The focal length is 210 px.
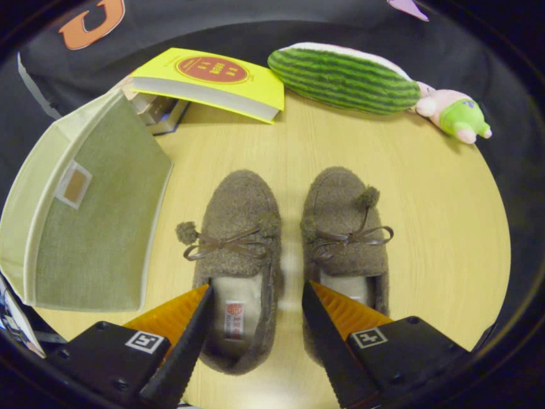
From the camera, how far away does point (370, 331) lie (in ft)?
0.218

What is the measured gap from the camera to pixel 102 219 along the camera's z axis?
0.512ft

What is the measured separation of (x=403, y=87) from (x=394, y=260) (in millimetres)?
325

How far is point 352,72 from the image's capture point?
0.250 m

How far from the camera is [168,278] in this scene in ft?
0.702

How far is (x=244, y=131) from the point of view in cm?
33.5

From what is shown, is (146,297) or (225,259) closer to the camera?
(225,259)

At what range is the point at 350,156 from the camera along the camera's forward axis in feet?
0.972

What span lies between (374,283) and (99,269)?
25.4 centimetres

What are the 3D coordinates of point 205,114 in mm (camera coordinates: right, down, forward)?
(-132, -214, 374)

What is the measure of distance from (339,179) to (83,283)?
0.910 feet

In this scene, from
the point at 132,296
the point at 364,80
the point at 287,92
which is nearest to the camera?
the point at 132,296

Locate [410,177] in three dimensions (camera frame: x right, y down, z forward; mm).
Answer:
(220, -51, 274)

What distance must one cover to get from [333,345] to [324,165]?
262 millimetres

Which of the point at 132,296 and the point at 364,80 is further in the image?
the point at 364,80

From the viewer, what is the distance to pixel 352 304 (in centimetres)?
10.5

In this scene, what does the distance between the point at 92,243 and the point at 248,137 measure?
284 millimetres

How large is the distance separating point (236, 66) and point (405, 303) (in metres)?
0.523

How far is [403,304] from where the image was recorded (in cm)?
18.4

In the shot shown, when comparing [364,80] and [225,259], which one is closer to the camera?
[225,259]

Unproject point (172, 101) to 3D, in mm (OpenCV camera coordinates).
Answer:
(-193, -240, 331)

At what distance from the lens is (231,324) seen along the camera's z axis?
0.122m

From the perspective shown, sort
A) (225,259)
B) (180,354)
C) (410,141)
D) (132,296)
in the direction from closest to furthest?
(180,354) < (225,259) < (132,296) < (410,141)
